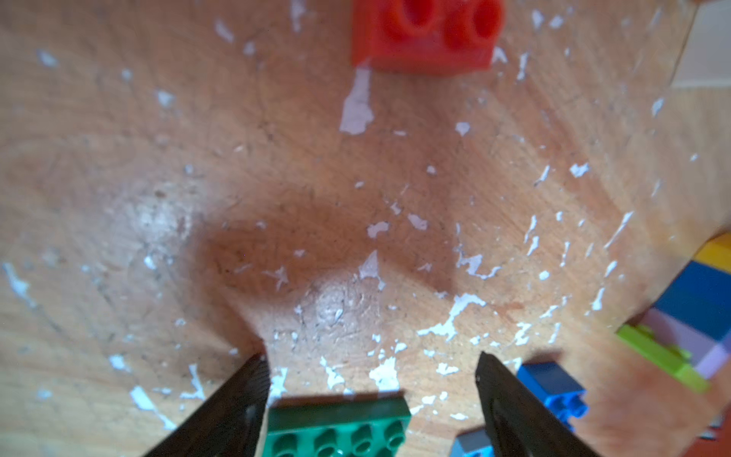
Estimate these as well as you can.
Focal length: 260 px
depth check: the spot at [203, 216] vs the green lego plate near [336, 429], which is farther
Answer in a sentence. Comparing the green lego plate near [336, 429] and the spot at [203, 216], the more distant object is the green lego plate near [336, 429].
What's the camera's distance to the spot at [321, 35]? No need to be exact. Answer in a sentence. The estimated depth of the spot at [321, 35] from the camera is 67 millimeters.
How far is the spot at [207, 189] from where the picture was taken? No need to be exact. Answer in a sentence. By my estimate, the spot at [207, 189] is 71 millimeters from the camera.
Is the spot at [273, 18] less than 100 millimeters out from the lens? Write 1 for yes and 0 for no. 1
